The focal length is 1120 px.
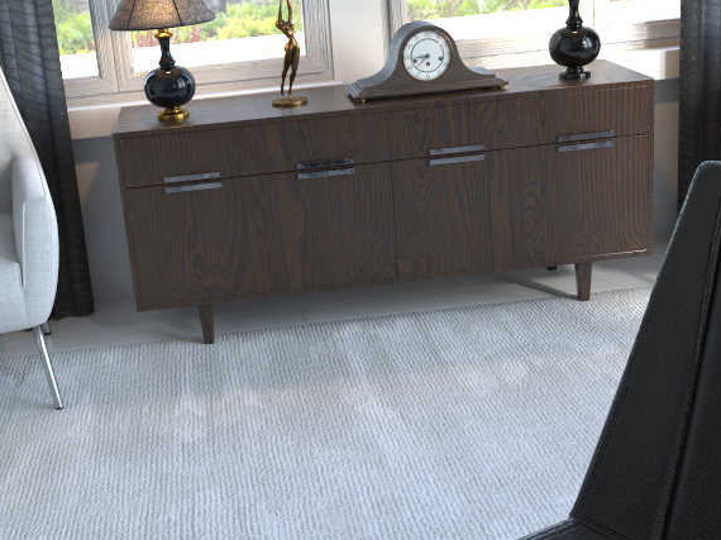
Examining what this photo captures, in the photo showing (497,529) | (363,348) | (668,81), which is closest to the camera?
(497,529)

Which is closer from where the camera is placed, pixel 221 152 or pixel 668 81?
pixel 221 152

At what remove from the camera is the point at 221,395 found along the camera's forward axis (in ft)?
8.88

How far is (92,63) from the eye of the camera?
3210mm

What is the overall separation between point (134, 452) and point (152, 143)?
0.80 m

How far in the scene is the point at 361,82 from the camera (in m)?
2.98

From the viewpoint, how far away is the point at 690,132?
132 inches

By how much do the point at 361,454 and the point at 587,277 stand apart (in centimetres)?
102

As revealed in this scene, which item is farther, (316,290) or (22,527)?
(316,290)

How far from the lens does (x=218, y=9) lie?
3.21 m

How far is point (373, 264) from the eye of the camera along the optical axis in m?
2.98

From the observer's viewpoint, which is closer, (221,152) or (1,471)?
(1,471)

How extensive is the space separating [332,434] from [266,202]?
2.29 feet

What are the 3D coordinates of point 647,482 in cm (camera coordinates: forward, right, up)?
(130, 32, -24)

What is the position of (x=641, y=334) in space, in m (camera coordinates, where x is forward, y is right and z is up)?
(1.32, 0.33, -0.07)

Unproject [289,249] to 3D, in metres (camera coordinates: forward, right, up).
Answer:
(2.93, -0.19, 0.05)

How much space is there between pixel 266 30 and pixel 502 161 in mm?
829

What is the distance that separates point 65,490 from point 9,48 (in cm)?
134

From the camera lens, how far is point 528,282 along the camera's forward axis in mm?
3323

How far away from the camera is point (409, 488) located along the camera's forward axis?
2236 millimetres

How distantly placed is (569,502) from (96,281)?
177 cm

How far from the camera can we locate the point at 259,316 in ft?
10.5

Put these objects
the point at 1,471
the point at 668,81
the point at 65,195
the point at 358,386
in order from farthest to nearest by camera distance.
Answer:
the point at 668,81, the point at 65,195, the point at 358,386, the point at 1,471
